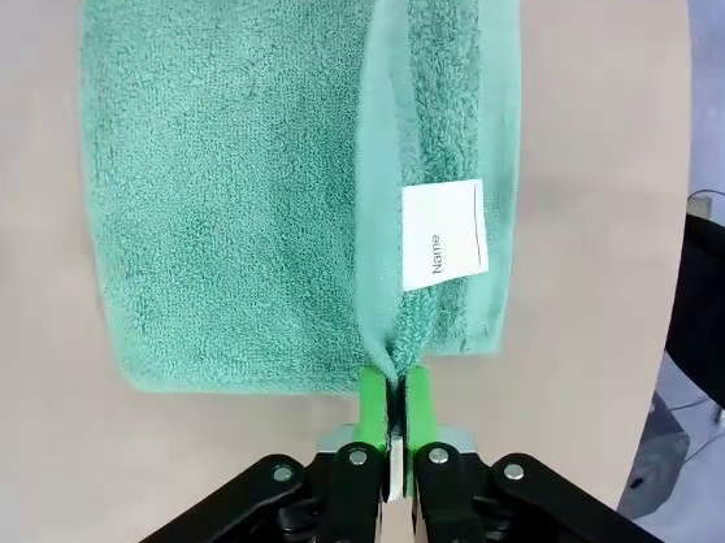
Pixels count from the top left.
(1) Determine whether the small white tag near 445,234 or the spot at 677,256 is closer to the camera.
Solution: The small white tag near 445,234
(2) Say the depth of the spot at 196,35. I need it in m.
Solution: 0.157 m
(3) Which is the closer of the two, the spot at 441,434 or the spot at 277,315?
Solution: The spot at 441,434
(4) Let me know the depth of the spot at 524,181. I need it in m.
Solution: 0.184 m
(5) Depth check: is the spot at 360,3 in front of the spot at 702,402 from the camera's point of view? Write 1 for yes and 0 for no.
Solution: 1
